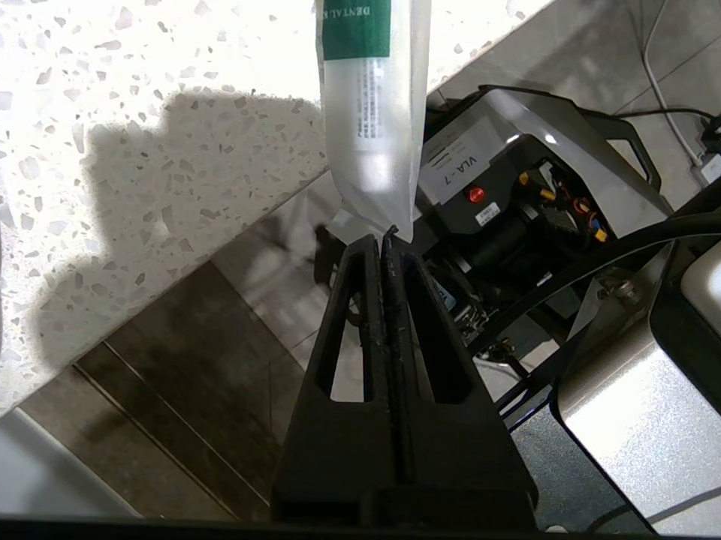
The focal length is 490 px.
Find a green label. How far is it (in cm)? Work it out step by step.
Location: (343, 46)
Endpoints: (322, 30), (390, 30)
Size in the image = 390 − 322 = 68 px
Actual size ≈ 1.8 cm
Distance from the camera = focal length × actual size ÷ size in the image = 490 × 1.8 ÷ 68 = 13.0 cm
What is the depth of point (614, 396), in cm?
20.4
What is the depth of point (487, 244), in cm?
90.6
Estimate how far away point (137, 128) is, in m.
0.137
